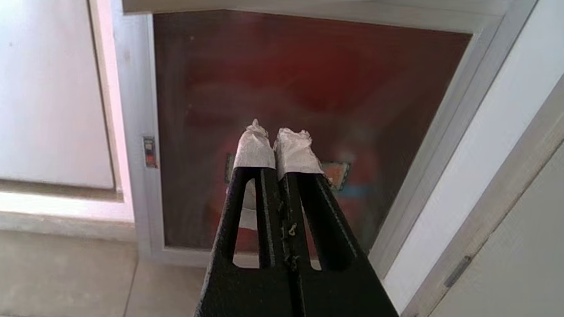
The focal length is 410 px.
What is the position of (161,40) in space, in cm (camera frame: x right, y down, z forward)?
(-21.5, -21.0, 71.0)

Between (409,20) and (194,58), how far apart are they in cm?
37.6

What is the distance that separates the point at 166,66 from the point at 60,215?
2.609ft

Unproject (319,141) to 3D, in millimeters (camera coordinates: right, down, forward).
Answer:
(75, -36, 872)

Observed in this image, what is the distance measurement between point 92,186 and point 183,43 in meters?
0.714

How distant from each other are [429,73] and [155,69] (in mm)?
503

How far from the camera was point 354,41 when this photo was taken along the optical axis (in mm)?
733

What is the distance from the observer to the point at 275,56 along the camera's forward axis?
741 millimetres

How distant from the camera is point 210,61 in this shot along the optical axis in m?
0.741

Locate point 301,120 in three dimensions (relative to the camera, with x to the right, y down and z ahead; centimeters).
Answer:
(3.6, -7.7, 83.6)

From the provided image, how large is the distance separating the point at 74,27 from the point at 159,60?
0.330m

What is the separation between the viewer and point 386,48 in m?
0.745

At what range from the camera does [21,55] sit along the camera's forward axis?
936 millimetres

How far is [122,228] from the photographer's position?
128.8cm

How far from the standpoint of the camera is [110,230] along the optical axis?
1.288 m

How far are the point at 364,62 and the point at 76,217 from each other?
40.03 inches

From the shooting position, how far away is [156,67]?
0.741 meters

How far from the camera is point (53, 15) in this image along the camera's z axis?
2.886 ft
